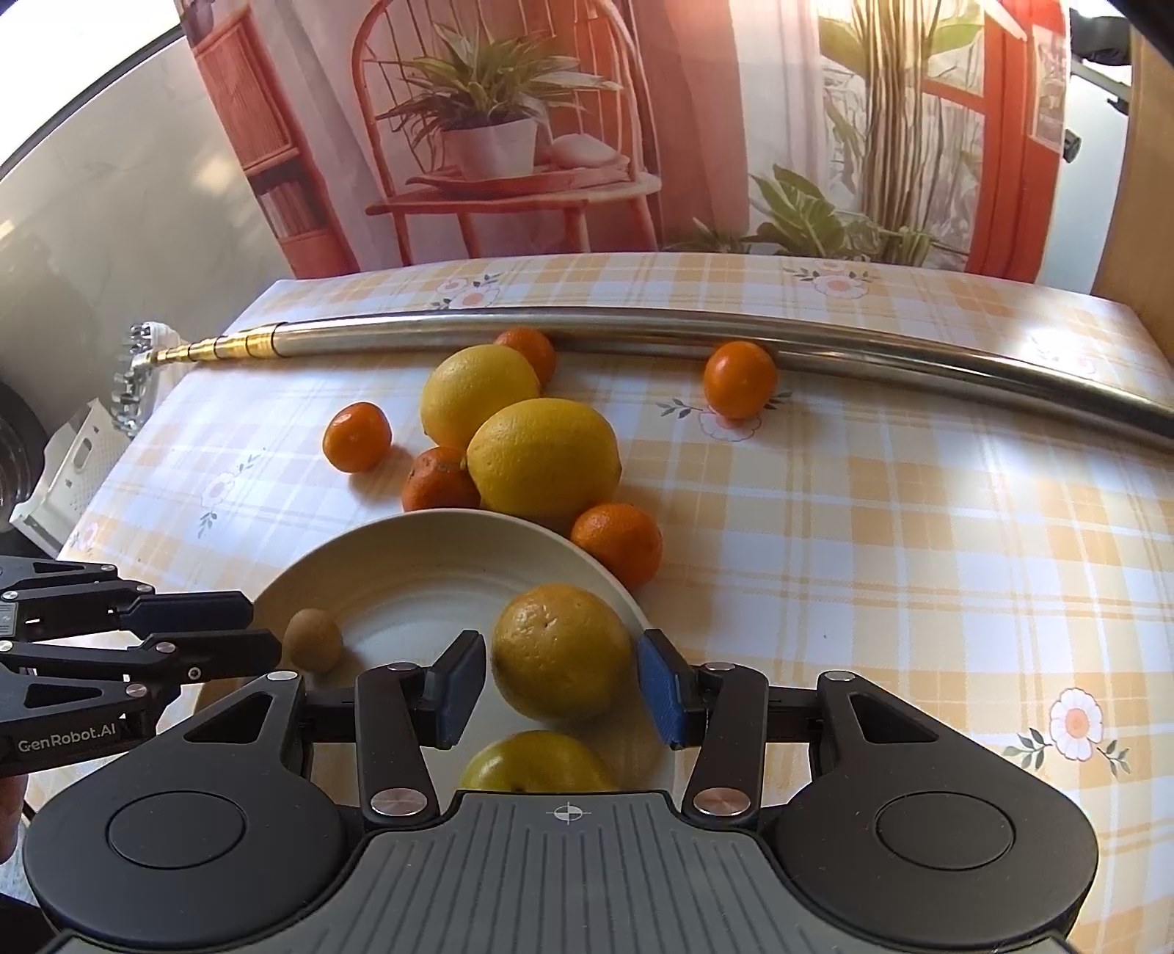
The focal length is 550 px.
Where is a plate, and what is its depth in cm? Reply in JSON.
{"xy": [405, 581], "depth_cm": 22.9}
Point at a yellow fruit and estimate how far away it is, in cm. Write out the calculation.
Location: (483, 379)
Endpoints: (423, 427), (522, 356)
Size in the image = sqrt((522 - 423)^2 + (427 - 356)^2) = 122 px
Actual size ≈ 5.9 cm
Depth = focal length * actual size / size in the image = 550 * 5.9 / 122 = 26.6 cm
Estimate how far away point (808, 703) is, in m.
0.087
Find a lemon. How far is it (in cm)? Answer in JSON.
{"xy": [560, 650], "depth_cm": 13.7}
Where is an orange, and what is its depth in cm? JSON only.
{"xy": [739, 382], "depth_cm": 24.4}
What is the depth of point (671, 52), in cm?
43.9
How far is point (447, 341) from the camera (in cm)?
33.2
